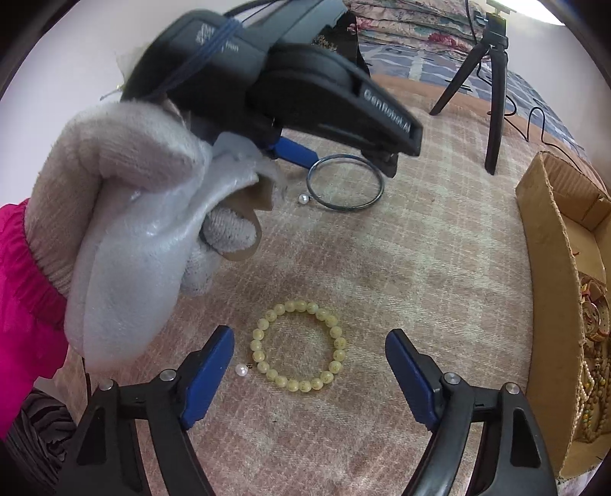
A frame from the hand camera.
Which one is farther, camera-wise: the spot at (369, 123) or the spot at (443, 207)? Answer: The spot at (443, 207).
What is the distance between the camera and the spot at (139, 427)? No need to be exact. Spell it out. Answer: One hundred twenty-six millimetres.
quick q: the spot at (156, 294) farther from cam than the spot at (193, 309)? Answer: Nope.
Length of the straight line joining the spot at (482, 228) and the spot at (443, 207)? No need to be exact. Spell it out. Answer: Forty millimetres.
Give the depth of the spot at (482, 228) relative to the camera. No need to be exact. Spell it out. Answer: One hundred fifty-seven millimetres.
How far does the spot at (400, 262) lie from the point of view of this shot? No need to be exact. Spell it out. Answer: One hundred fifty-seven millimetres.
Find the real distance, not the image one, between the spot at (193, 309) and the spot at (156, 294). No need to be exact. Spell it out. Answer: One hundred four millimetres.
